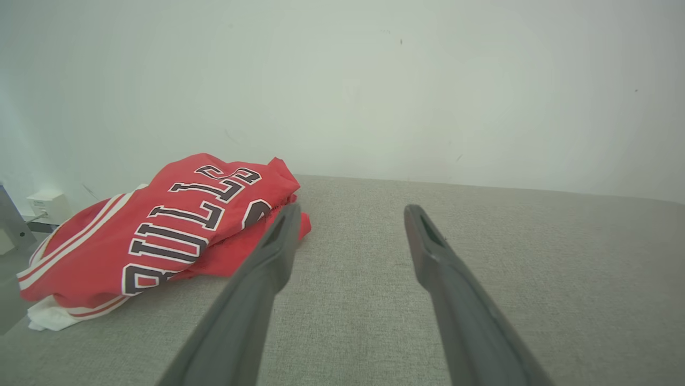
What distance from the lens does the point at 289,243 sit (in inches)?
3.64

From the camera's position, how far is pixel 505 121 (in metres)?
0.61

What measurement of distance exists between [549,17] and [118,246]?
0.81 m

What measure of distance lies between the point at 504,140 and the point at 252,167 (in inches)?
24.17

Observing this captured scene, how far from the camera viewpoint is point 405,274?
27.0 centimetres

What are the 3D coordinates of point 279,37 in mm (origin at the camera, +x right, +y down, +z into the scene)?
(-138, -361, 549)

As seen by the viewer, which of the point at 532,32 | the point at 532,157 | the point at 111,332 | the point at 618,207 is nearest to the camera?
the point at 111,332

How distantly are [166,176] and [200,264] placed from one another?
102mm

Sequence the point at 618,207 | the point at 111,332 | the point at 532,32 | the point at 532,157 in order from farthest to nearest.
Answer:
1. the point at 532,157
2. the point at 532,32
3. the point at 618,207
4. the point at 111,332

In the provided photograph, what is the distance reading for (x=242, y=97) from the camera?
0.61 m

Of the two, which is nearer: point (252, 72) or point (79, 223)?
point (79, 223)

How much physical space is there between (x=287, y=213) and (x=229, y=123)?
0.63m

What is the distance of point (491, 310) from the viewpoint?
6.4 cm

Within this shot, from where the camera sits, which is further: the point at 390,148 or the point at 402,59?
the point at 390,148

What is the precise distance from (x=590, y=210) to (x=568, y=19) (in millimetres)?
412

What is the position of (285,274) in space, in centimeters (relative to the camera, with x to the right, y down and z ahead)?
(-2.0, 2.4, 8.9)

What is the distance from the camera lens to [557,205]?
1.410 feet

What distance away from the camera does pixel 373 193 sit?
42.7 cm

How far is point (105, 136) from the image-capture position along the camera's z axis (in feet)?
2.16

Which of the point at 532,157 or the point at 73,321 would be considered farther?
the point at 532,157

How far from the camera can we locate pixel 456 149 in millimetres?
643

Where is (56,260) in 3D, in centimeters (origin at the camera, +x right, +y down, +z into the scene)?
(-25.2, 5.0, 21.2)

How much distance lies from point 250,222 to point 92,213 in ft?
0.51
